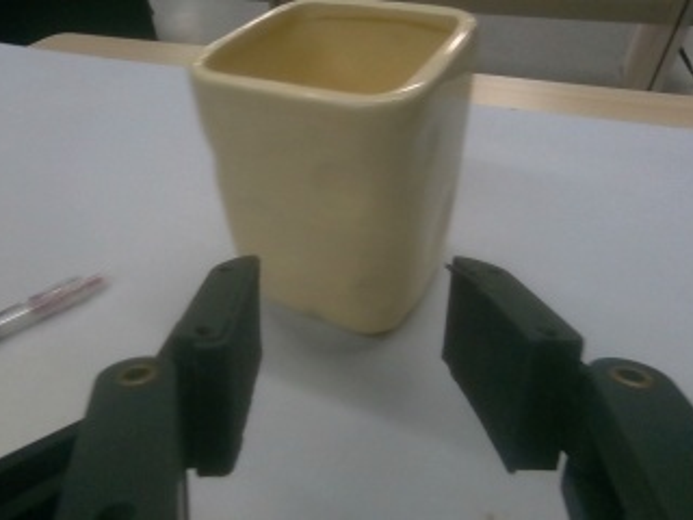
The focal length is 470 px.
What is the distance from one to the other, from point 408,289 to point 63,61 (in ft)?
1.529

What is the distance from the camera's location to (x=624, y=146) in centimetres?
30.3

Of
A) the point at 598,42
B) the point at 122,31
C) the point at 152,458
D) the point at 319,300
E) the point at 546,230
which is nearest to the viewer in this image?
the point at 152,458

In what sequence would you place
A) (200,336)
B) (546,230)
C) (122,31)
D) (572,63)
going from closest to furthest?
1. (200,336)
2. (546,230)
3. (122,31)
4. (572,63)

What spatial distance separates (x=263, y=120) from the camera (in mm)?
149

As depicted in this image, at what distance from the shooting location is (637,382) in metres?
0.069

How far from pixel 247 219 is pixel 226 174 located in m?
0.021

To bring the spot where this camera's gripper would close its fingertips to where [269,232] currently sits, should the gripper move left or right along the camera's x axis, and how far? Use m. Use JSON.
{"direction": "left", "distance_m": 0.031}

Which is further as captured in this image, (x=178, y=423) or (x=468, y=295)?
(x=468, y=295)

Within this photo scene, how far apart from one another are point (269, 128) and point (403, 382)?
0.111 metres

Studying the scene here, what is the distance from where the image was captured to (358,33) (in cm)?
20.2

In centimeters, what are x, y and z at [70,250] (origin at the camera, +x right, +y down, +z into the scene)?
(-15.8, -0.6, 25.7)

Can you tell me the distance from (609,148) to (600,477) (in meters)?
0.286

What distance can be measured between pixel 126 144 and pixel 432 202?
0.258 metres

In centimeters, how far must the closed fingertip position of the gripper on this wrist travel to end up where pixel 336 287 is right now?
7.7

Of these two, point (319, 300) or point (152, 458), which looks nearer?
point (152, 458)

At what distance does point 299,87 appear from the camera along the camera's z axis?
13.9 cm

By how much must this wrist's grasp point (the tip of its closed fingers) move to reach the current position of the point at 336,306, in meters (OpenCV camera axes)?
(-0.005, 0.011, 0.085)

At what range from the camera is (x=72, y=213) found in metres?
0.281

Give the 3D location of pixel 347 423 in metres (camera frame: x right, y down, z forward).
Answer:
(0.000, 0.063, 0.180)

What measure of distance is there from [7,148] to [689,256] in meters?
0.447

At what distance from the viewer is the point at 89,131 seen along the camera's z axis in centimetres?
35.5

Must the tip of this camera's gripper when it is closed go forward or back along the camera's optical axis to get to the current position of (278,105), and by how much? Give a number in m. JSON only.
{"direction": "forward", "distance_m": 0.030}

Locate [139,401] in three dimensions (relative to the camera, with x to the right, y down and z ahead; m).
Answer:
(-0.028, 0.019, 0.061)

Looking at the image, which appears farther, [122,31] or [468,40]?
[122,31]

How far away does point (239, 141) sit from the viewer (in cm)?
16.0

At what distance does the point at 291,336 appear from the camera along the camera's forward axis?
20.9 cm
